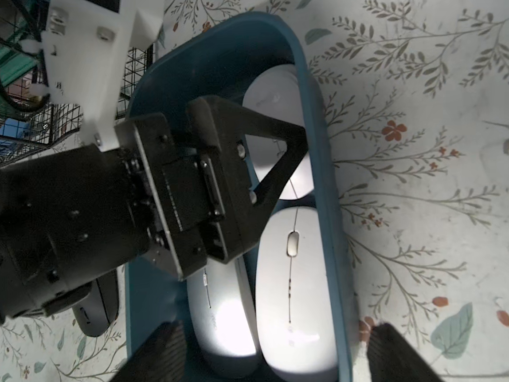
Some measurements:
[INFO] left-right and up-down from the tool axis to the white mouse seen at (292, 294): 8 millimetres right, then 68 millimetres down
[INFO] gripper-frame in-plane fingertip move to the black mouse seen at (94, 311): 193 millimetres left, then 176 millimetres down
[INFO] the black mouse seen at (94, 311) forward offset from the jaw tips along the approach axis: 152 millimetres
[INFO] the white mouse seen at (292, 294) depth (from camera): 195 millimetres
